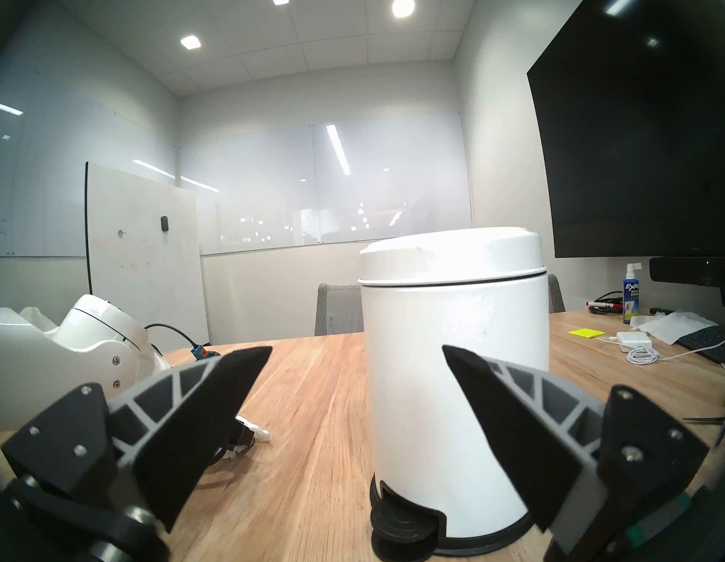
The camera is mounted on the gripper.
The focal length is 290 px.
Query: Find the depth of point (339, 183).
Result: Approximately 9.1ft
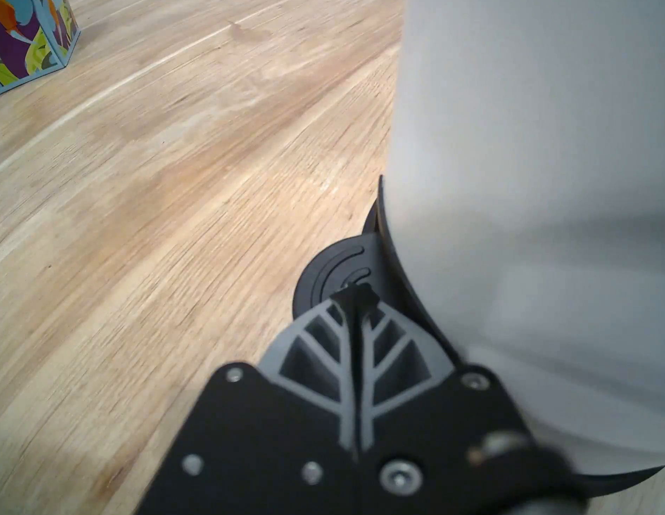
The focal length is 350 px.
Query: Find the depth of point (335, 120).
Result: Approximately 0.7ft
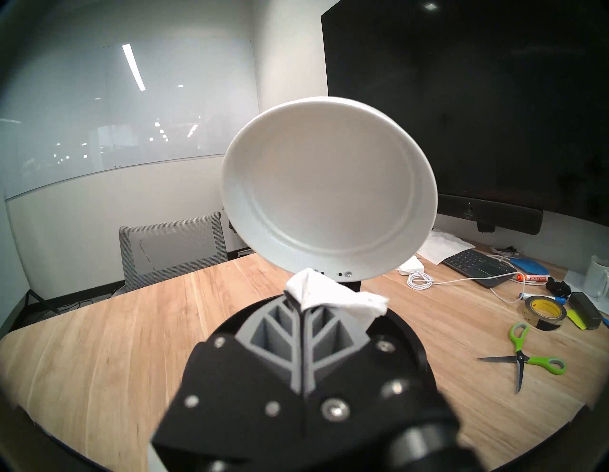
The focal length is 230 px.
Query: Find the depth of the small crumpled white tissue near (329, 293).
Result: Approximately 0.4ft
